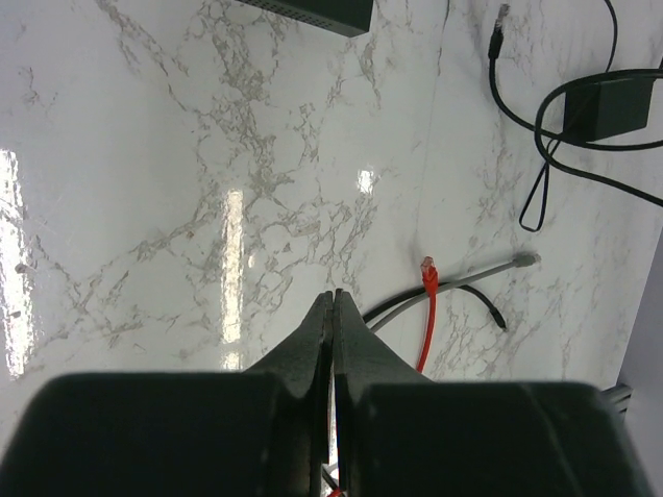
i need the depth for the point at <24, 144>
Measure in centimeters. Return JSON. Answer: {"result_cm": 22.5}
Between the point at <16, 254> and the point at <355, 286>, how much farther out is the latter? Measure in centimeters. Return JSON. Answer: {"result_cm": 12.7}
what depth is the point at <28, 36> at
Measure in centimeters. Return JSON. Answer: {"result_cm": 21.5}
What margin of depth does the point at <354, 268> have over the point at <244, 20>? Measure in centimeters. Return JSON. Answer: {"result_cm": 9.6}
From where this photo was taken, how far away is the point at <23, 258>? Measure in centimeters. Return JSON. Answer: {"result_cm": 23.9}
